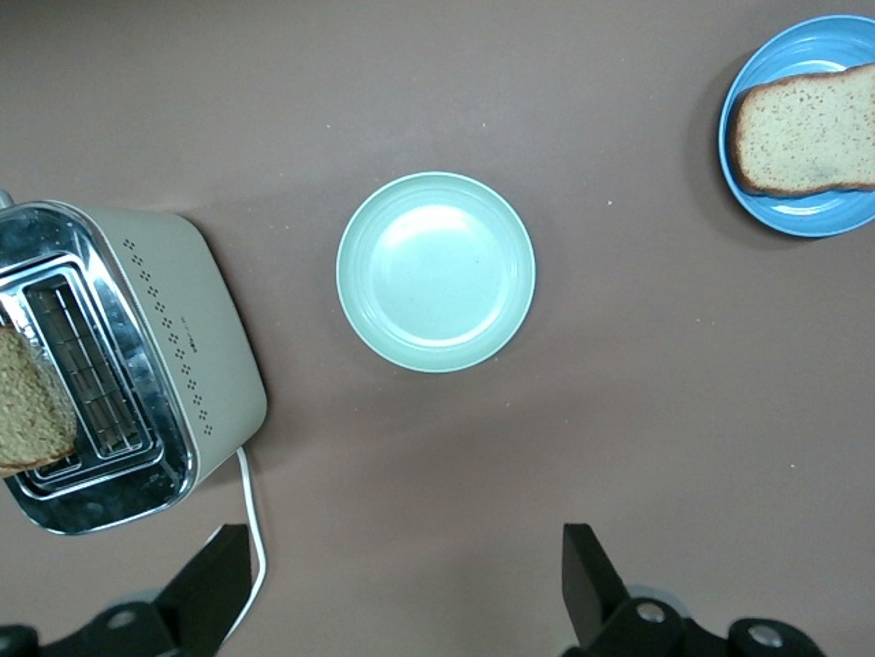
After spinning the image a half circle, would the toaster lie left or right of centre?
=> Right
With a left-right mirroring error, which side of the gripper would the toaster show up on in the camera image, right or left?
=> Right
